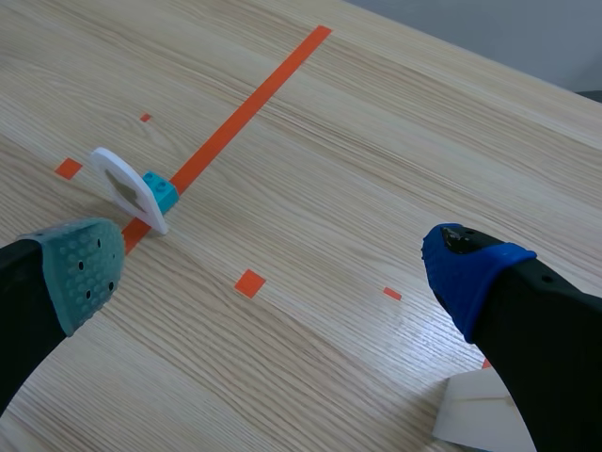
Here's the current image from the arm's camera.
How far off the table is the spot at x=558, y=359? about 230 mm
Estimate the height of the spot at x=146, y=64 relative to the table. about 0 mm
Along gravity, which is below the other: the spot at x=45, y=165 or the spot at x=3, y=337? the spot at x=45, y=165
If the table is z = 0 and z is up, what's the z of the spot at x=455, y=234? about 212 mm
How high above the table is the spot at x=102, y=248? about 207 mm
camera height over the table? about 301 mm
